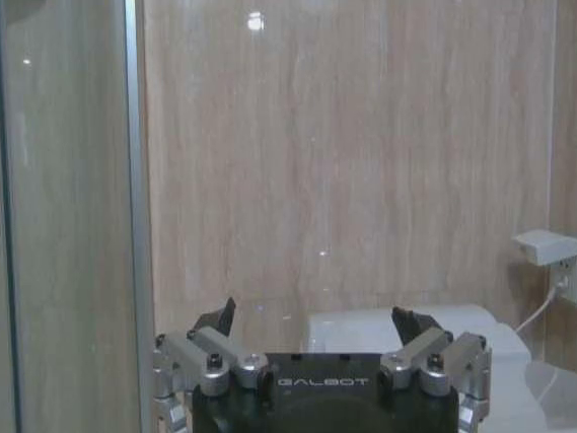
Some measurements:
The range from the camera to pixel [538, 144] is 0.837 meters.
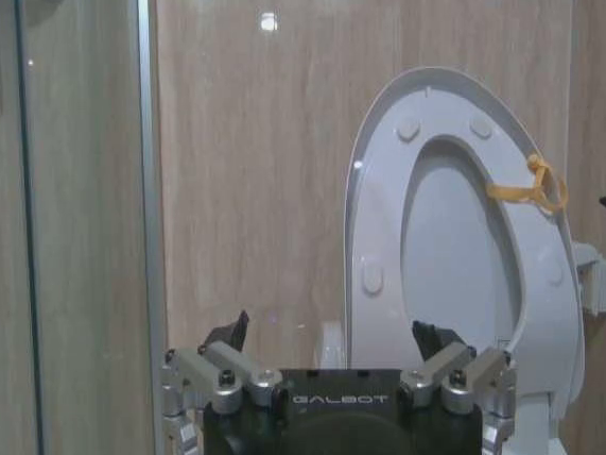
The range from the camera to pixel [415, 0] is 0.841 meters.
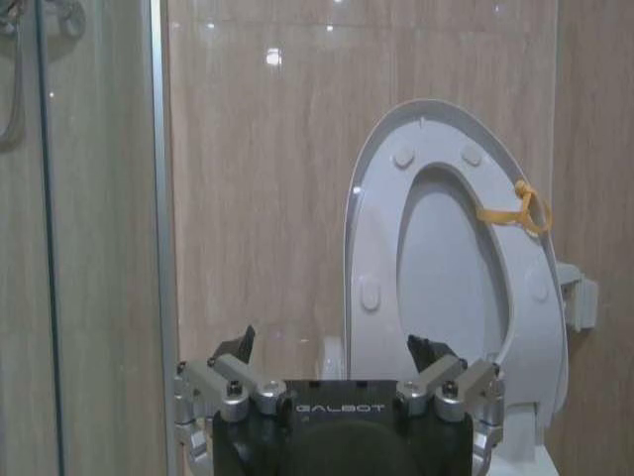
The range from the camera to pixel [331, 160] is 0.854 meters.
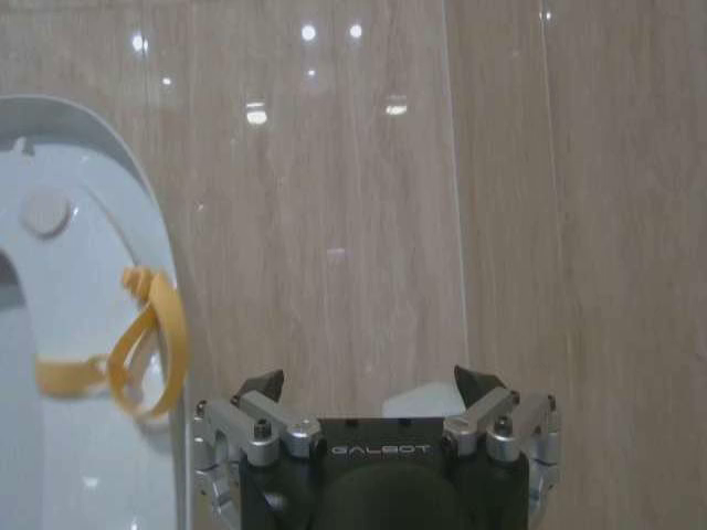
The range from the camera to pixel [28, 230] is 0.252 meters.
